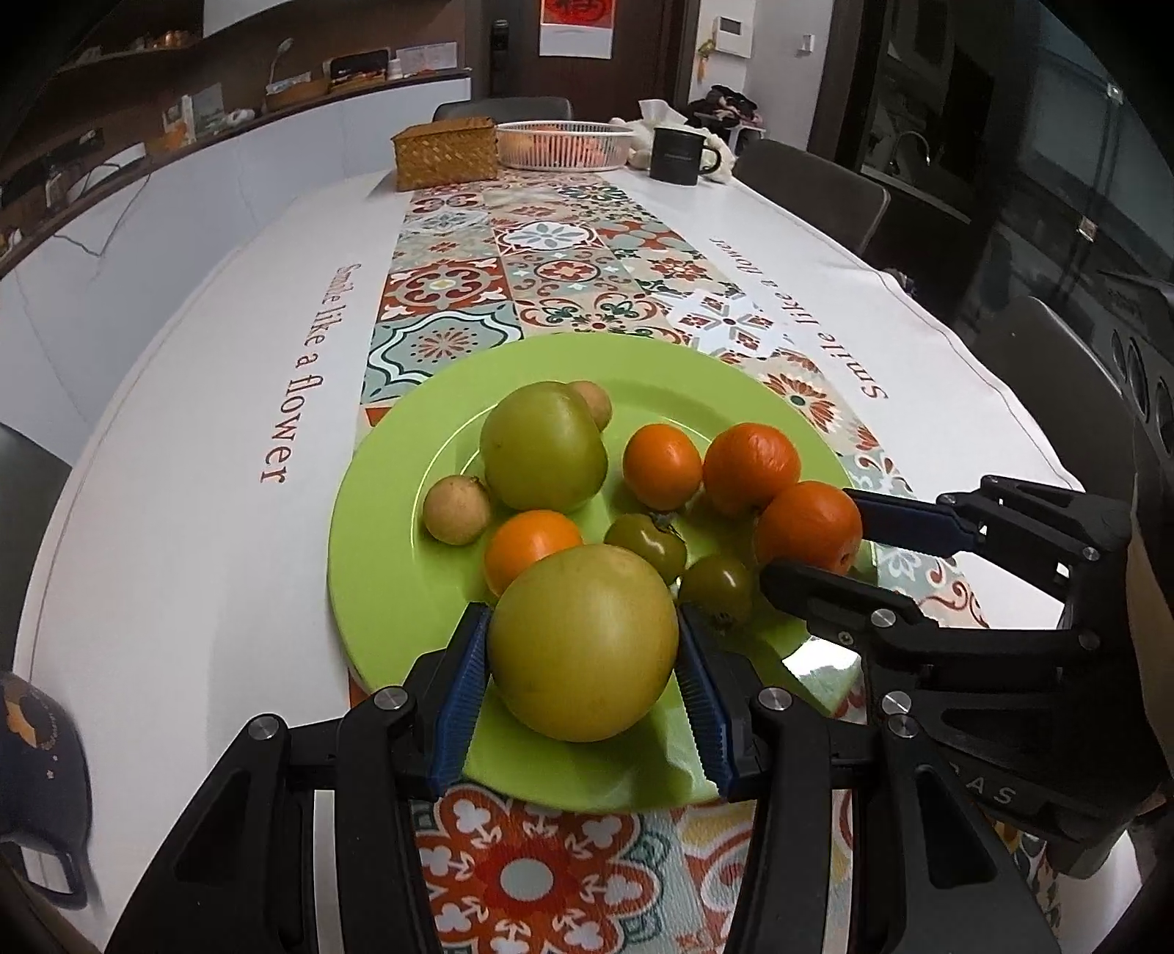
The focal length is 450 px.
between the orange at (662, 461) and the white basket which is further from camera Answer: the white basket
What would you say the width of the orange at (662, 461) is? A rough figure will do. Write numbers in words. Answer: three centimetres
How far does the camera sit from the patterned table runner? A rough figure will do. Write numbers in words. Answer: thirty-five centimetres
